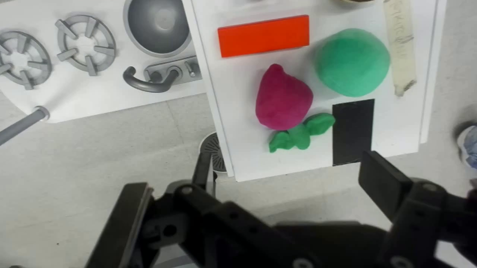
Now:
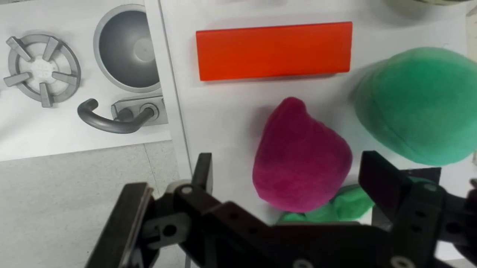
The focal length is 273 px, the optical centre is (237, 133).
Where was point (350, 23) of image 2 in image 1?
[308, 16]
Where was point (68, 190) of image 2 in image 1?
[106, 145]
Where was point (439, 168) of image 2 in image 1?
[373, 99]
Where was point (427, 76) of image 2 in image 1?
[345, 49]
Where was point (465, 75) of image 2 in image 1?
[364, 46]
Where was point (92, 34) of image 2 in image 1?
[121, 11]
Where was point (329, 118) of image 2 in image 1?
[302, 73]
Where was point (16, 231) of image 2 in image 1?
[69, 181]
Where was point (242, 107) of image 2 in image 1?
[247, 70]
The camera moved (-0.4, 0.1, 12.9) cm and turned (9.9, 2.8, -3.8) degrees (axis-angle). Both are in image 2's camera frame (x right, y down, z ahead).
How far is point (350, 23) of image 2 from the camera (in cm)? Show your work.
In image 1: (308, 16)
Lens distortion: small
Without the rotation = (308, 16) rotated by (-9.9, -2.8, 3.8) degrees = (296, 74)
Disparity in x = 296 - 350 = -54 px
Pixels from centre = 296 - 237 = 59 px
Depth = (focal length · move right - pixels from centre · move ahead) / disparity = (273 · (-0.4) - 59 · 12.9) / (-54) = (-109.2 - 761.1) / (-54) = -870.3 / (-54) = 16.1 cm
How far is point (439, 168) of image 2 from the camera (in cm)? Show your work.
In image 1: (373, 99)
Lens distortion: small
Without the rotation = (373, 99) rotated by (-9.9, -2.8, 3.8) degrees = (357, 155)
Disparity in x = 357 - 439 = -82 px
Pixels from centre = 357 - 237 = 120 px
Depth = (focal length · move right - pixels from centre · move ahead) / disparity = (273 · (-0.4) - 120 · 12.9) / (-82) = (-109.2 - 1548) / (-82) = -1657.2 / (-82) = 20.2 cm
